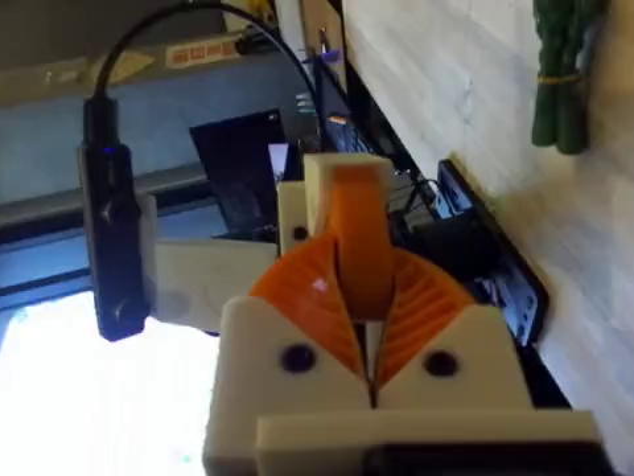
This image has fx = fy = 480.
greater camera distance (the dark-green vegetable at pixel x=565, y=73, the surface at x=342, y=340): the dark-green vegetable at pixel x=565, y=73
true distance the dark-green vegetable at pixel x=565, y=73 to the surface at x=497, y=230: 184 millimetres
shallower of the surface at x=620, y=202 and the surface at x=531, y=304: the surface at x=620, y=202
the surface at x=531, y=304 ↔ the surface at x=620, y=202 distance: 137 millimetres
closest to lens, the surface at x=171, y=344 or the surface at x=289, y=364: the surface at x=289, y=364
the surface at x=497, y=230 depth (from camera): 414 millimetres
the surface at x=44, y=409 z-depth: 2839 millimetres
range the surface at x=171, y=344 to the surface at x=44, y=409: 719 millimetres
